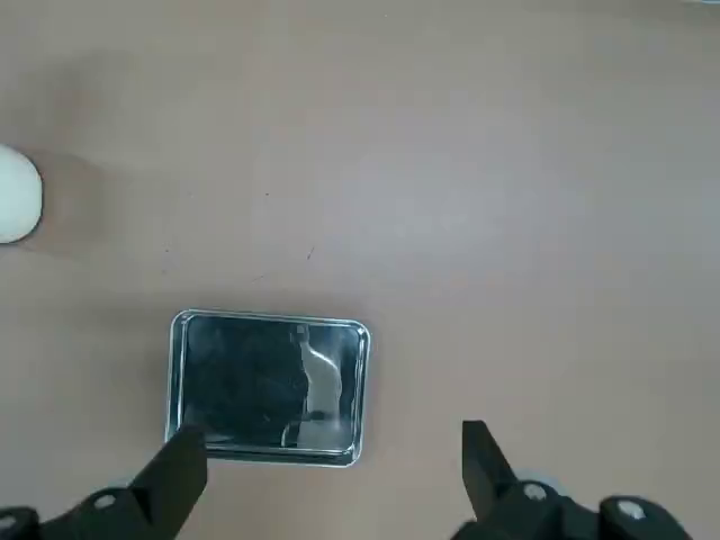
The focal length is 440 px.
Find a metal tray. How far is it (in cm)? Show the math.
Location: (271, 385)
Opposite edges: (169, 381), (363, 395)
Size in the image = sqrt((363 - 169)^2 + (395 - 381)^2) = 195 px
Real size: about 26.2 cm
Distance = focal length * real size / size in the image = 440 * 26.2 / 195 = 59.1 cm
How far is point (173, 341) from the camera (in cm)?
58.1
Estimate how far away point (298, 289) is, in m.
0.595
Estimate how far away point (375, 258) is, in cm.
59.7
